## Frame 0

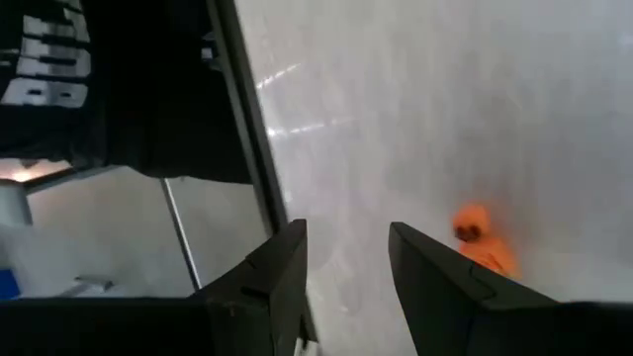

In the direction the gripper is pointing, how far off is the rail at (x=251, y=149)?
~0.061 meters

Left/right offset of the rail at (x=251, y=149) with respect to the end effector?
0.044 meters left

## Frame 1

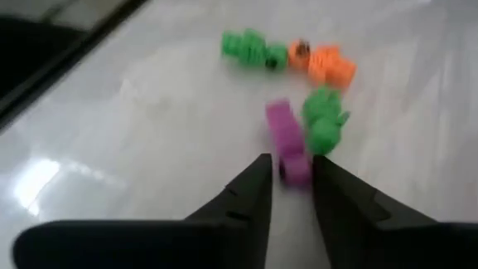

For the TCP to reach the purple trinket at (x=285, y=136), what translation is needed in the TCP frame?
0.002 meters left / 0.011 meters up / 0.006 meters forward

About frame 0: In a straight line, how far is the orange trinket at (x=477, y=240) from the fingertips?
~0.046 meters

